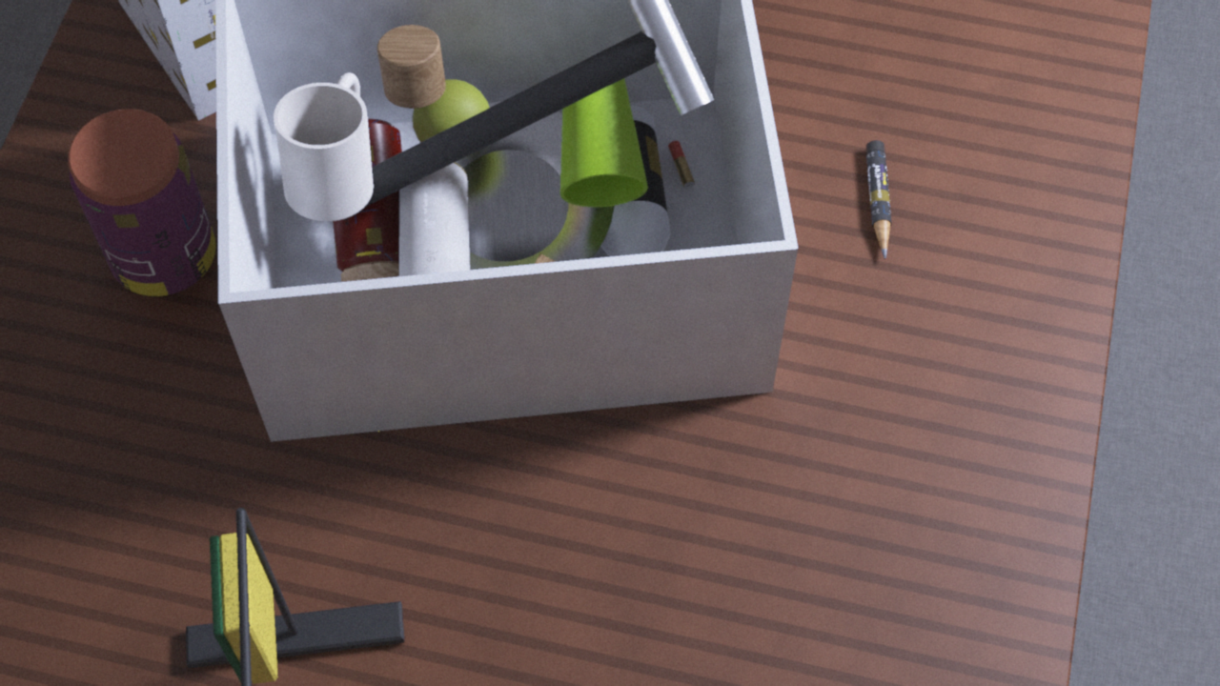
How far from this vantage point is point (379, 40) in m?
1.425

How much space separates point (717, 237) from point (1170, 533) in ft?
3.442

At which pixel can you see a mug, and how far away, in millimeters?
[326, 168], 1320 millimeters

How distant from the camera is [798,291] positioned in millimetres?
1505

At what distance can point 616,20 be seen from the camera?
1490mm

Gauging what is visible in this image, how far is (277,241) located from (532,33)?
274 mm

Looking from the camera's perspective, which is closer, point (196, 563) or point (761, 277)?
point (761, 277)

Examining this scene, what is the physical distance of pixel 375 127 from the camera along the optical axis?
1.441 meters

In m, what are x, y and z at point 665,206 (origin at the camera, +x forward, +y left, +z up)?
(1.495, -0.046, 0.112)

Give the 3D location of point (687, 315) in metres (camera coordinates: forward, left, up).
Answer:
(1.335, -0.057, 0.020)

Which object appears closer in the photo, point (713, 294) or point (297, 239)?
point (713, 294)

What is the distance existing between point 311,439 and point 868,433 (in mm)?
440

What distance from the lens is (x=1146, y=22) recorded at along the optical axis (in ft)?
5.377

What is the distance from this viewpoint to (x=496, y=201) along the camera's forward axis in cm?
149.6

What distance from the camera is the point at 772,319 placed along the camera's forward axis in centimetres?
135.4

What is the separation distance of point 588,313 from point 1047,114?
1.688 feet

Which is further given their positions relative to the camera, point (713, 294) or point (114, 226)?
point (114, 226)

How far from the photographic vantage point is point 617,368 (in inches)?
54.92

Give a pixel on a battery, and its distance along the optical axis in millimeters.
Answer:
(681, 164), 1549 millimeters
